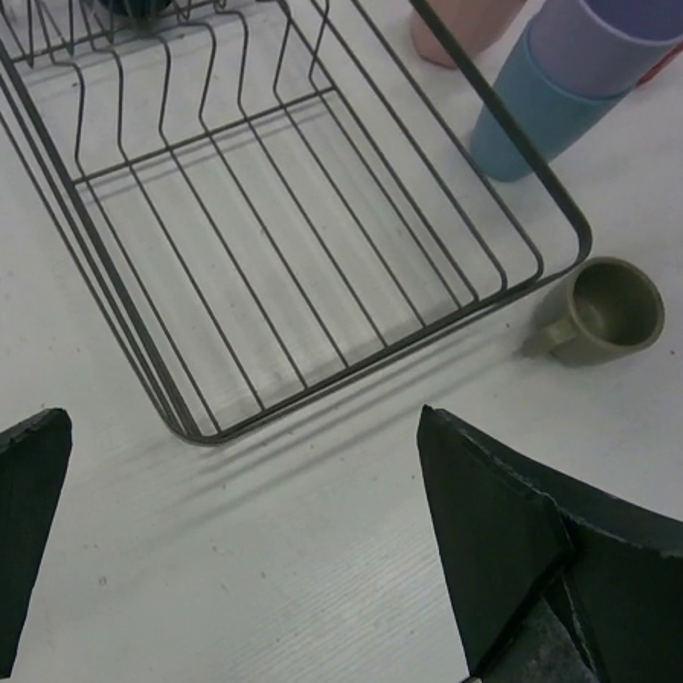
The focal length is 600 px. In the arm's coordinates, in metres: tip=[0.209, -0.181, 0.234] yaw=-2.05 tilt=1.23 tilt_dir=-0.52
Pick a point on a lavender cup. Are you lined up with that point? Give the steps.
Lavender cup: pixel (599, 34)
Spot straight below the gripper: (209, 532)
Error right in the image ≈ 0.200 m
Error up in the image ≈ 0.248 m
Image right, in the arm's axes = (cos(yaw), sin(yaw)) = (cos(-2.05), sin(-2.05)) = (-0.461, -0.887)
Image up, in the arm's axes = (-sin(yaw), cos(yaw)) = (0.887, -0.461)
Move = error right × image right + error up × image up = 0.200 × (-0.461, -0.887) + 0.248 × (0.887, -0.461) = (0.128, -0.292) m
Goal = tip + move = (0.209, -0.181) + (0.128, -0.292) = (0.337, -0.473) m
Distance to move = √(0.128² + (-0.292)²) = 0.319 m
Lined up (within 0.02 m)? 0.319 ≥ 0.02, so no
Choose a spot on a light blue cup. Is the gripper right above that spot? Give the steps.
Light blue cup: pixel (555, 118)
Spot straight below the gripper: (209, 532)
Error right in the image ≈ 0.209 m
Error up in the image ≈ 0.245 m
Image right, in the arm's axes = (cos(yaw), sin(yaw)) = (cos(-2.05), sin(-2.05)) = (-0.461, -0.887)
Image up, in the arm's axes = (-sin(yaw), cos(yaw)) = (0.887, -0.461)
Move = error right × image right + error up × image up = 0.209 × (-0.461, -0.887) + 0.245 × (0.887, -0.461) = (0.121, -0.298) m
Goal = tip + move = (0.209, -0.181) + (0.121, -0.298) = (0.330, -0.479) m
Distance to move = √(0.121² + (-0.298)²) = 0.322 m
Lined up (within 0.02 m)? 0.322 ≥ 0.02, so no
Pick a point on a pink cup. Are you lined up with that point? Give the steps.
Pink cup: pixel (477, 11)
Spot straight below the gripper: (209, 532)
Error right in the image ≈ 0.178 m
Error up in the image ≈ 0.353 m
Image right, in the arm's axes = (cos(yaw), sin(yaw)) = (cos(-2.05), sin(-2.05)) = (-0.461, -0.887)
Image up, in the arm's axes = (-sin(yaw), cos(yaw)) = (0.887, -0.461)
Move = error right × image right + error up × image up = 0.178 × (-0.461, -0.887) + 0.353 × (0.887, -0.461) = (0.231, -0.321) m
Goal = tip + move = (0.209, -0.181) + (0.231, -0.321) = (0.440, -0.502) m
Distance to move = √(0.231² + (-0.321)²) = 0.395 m
Lined up (within 0.02 m)? 0.395 ≥ 0.02, so no
